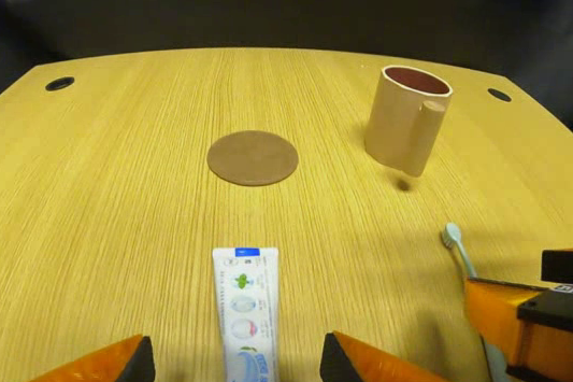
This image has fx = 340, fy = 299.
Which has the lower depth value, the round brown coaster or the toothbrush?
It's the toothbrush.

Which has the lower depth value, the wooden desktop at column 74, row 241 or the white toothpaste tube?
It's the white toothpaste tube.

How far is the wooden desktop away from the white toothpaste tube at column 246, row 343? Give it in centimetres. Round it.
Roughly 16 centimetres.

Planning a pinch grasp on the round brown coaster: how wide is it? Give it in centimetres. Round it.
I'd put it at 8 centimetres.

